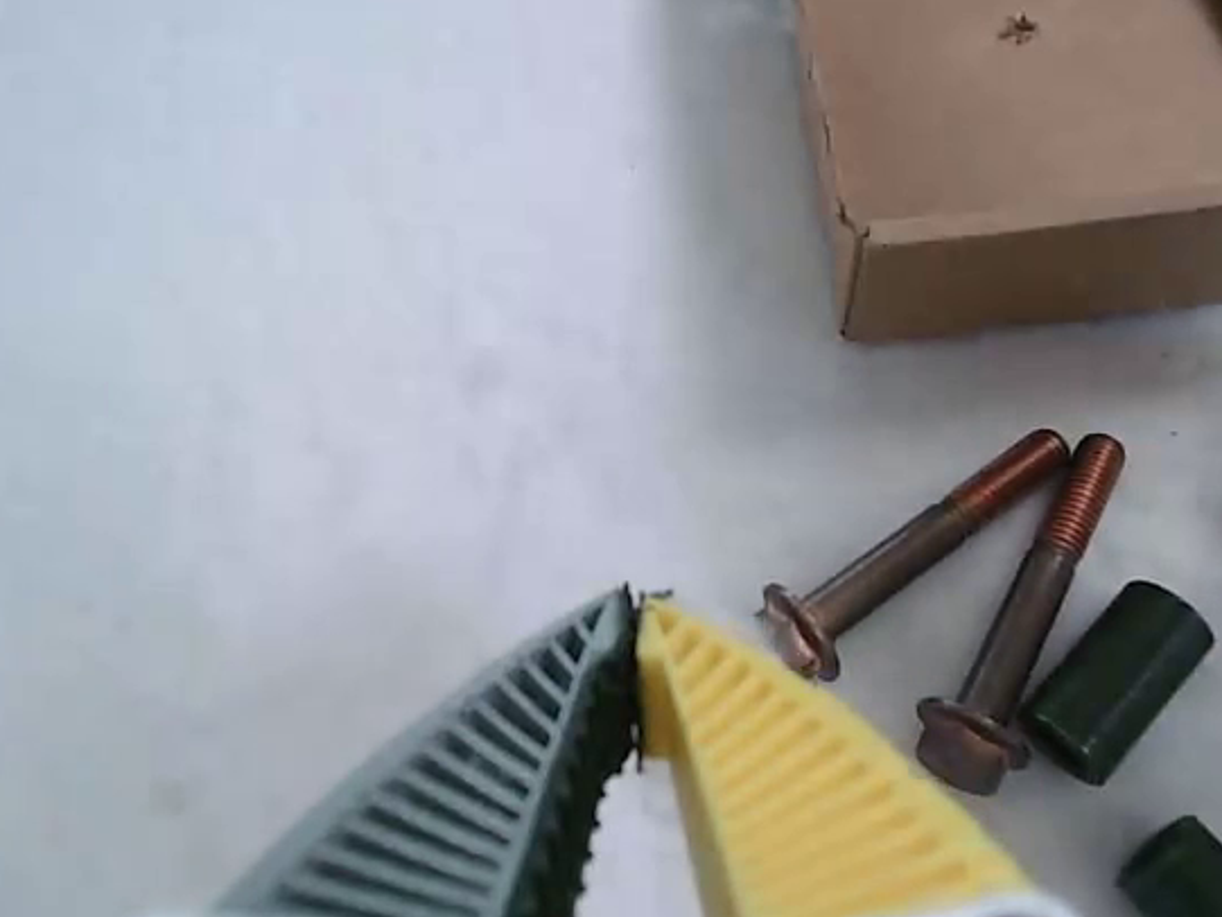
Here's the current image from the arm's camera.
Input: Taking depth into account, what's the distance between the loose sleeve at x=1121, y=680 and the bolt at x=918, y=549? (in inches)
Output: 1.7 inches
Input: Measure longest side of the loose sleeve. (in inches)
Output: 1.5 inches
